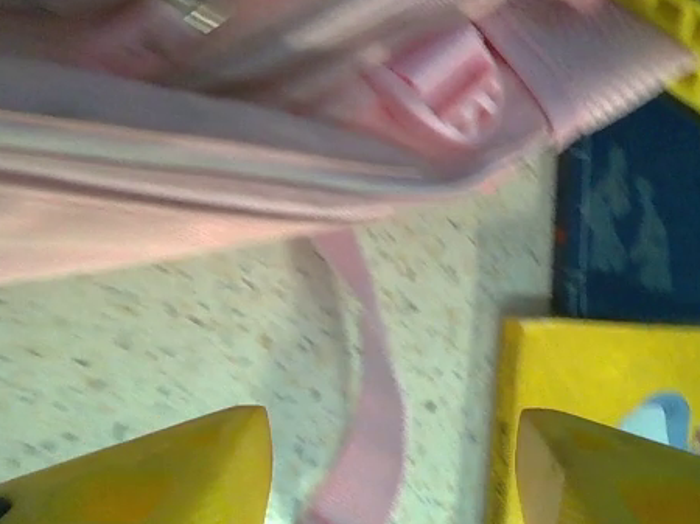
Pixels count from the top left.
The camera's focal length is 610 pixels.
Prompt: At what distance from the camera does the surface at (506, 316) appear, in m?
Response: 0.235 metres

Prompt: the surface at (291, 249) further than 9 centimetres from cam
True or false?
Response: true

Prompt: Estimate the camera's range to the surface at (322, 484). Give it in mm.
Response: 198 millimetres

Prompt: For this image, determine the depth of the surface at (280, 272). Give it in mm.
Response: 193 millimetres

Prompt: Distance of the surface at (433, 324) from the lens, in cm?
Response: 22.0 centimetres

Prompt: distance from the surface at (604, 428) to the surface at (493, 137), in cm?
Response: 10.1 centimetres

